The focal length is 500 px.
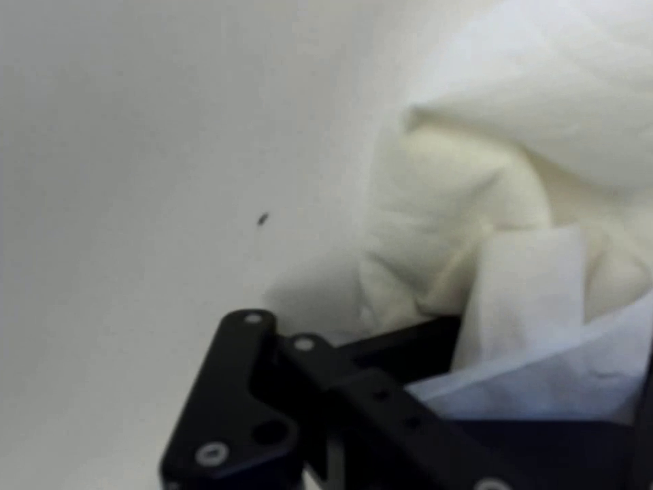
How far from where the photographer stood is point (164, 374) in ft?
0.510

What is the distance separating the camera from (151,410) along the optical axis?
0.162m

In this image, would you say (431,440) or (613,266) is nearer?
(431,440)

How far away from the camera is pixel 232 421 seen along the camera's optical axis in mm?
92

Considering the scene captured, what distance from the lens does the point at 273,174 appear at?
0.402 ft

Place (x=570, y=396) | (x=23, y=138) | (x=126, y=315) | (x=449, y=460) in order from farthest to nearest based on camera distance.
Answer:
(x=126, y=315) > (x=23, y=138) > (x=570, y=396) > (x=449, y=460)

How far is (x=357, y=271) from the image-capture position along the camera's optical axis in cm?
13.4

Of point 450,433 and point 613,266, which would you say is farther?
point 613,266

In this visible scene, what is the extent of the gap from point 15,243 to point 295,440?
0.098 meters

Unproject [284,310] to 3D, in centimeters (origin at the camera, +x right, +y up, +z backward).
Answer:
(-1.2, -1.8, -14.1)

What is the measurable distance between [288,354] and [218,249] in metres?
0.037

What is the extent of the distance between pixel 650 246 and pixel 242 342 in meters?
0.105

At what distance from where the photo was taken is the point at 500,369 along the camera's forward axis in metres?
0.107

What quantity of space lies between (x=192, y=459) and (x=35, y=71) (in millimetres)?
91

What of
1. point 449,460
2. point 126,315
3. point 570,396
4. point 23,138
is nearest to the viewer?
point 449,460

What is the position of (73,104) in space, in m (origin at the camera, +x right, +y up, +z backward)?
(-0.058, 0.032, -0.119)

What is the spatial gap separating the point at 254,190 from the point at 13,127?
5.7 cm

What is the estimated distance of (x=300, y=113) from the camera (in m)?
0.115

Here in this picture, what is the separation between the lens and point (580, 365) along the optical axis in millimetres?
104

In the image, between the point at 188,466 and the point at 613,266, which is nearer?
the point at 188,466

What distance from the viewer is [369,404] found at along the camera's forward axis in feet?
0.288

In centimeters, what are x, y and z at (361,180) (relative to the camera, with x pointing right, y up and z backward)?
(0.9, 1.6, -12.2)

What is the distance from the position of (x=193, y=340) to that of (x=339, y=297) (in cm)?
4.6
